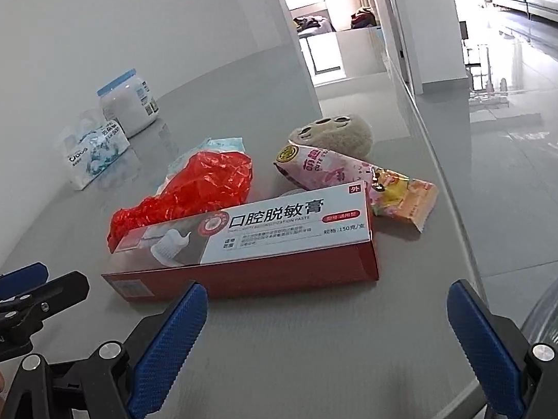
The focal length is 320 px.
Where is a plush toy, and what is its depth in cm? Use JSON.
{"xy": [346, 134], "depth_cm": 25.0}
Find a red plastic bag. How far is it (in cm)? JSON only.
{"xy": [215, 180], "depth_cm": 24.5}
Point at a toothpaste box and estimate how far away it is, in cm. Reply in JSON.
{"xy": [312, 239], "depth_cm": 16.6}
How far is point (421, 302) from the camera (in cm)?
15.9
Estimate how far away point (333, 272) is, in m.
0.171
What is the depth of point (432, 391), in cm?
12.0
